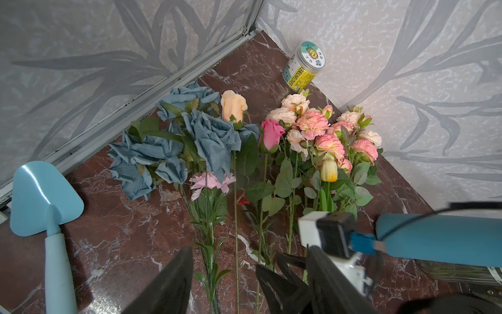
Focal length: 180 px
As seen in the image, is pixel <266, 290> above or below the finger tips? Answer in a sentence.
Pixel <266, 290> appears below the finger tips in the image.
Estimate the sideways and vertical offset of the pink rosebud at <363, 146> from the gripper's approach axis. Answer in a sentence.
You'd move 28.2 cm to the right and 8.9 cm down.
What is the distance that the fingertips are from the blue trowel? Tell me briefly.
Around 31.7 cm, I'd say.
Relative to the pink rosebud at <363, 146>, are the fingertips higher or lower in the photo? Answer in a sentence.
In the photo, the fingertips appear lower than the pink rosebud at <363, 146>.
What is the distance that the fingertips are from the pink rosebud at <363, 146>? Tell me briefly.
Around 44.7 cm, I'd say.
